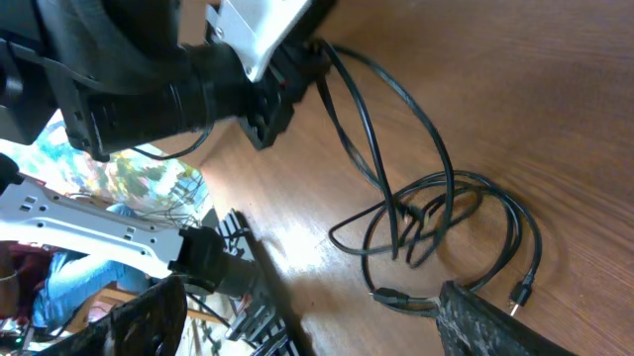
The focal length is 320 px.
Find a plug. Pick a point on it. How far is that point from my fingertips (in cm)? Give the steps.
Where the fingertips would meet: at (313, 295), depth: about 9.5 cm
Plug: at (386, 296), depth: about 39.2 cm
Ahead = object depth - fingertip depth = 39.2 - 9.5 = 29.7 cm
Right of the fingertips: about 8.9 cm
Down from the fingertips: about 11.0 cm
Straight-line distance = sqrt(ahead^2 + right^2 + down^2) = sqrt(29.7^2 + 8.9^2 + 11.0^2) = 32.9 cm
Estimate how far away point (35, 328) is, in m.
1.369
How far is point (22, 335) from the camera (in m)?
1.323
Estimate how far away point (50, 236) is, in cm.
36.1
